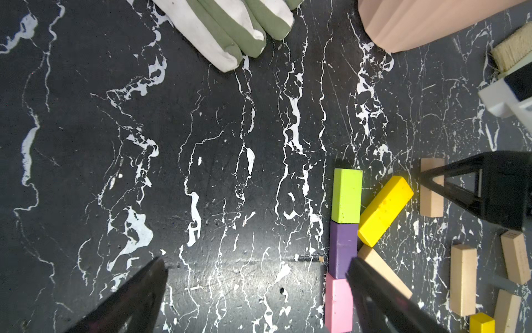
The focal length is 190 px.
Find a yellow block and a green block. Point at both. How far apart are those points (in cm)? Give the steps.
Yellow block: pixel (377, 217), depth ≈ 23.2 cm
Green block: pixel (348, 178), depth ≈ 22.2 cm
Difference in the image plane ≈ 6.3 cm
Depth difference = 23.2 − 22.2 = 1.0 cm
Straight-line distance = √(difference in the image plane² + depth difference²) = √(6.3² + 1.0²) = 6.4 cm
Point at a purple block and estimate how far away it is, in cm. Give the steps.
Pixel: (342, 236)
Edges: (329, 249), (356, 250)
Apparent span = √((356 − 329)² + (250 − 249)²) = 27 px
Physical span ≈ 3.3 cm
Distance from the camera = focal length × physical span / apparent span = 190 × 3.3 / 27 = 23.2 cm
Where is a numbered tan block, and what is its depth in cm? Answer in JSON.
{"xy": [462, 302], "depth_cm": 26.5}
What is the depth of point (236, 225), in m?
0.205
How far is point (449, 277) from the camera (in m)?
0.279
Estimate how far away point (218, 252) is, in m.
0.201
